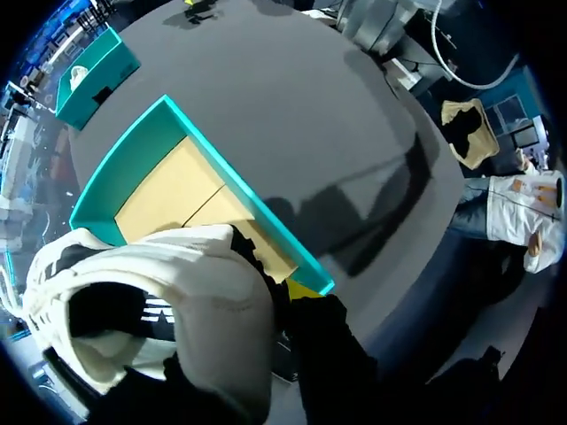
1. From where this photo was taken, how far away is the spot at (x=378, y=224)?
374 millimetres
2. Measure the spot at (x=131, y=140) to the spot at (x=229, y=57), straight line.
353 millimetres
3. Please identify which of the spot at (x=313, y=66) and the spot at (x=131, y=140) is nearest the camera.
the spot at (x=131, y=140)
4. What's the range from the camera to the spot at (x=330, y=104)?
380 millimetres
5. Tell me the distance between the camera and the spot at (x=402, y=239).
379 millimetres
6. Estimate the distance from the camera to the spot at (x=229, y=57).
367 millimetres
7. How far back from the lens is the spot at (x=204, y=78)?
359 millimetres
